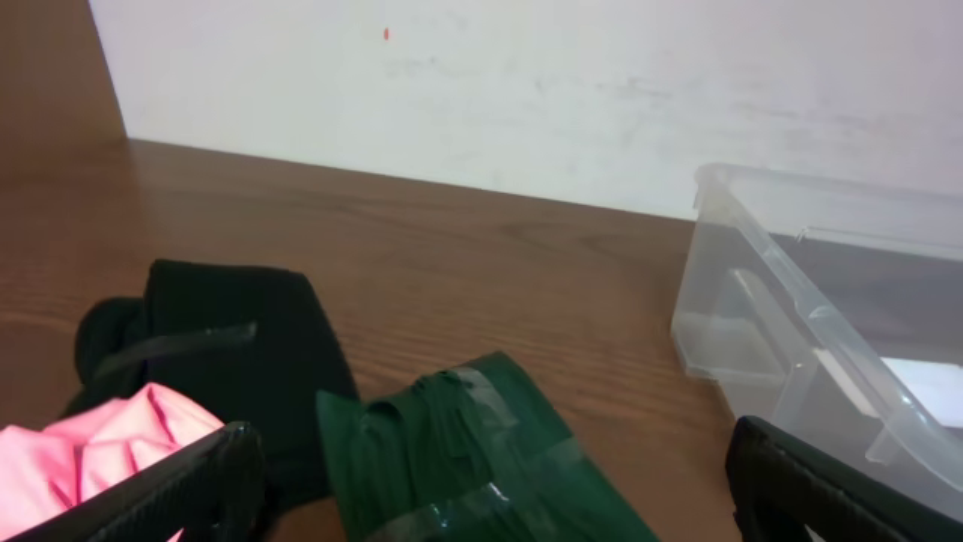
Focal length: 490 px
Query: To get my fingers lined up with the container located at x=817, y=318, which way and how far do I move sideways?
Result: 5.6 inches right.
Query: To get my fingers lined up with the pink garment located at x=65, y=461, which way and how far do I move sideways?
Result: 6.4 inches left.
Query: To get my fingers lined up with the green cloth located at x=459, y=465, which way and how far do I move sideways?
Result: 0.4 inches left.
Query: Would a 1 inch advance of the TCP along its approach vector fall short of the pink garment?
Result: Yes.
Query: Teleop question: on the wrist feed, do I drive up or down to aim at the pink garment?
Result: Down.
Query: Quick check: fingertips to the container, along the approach axis, how far?
Result: 4.1 inches.
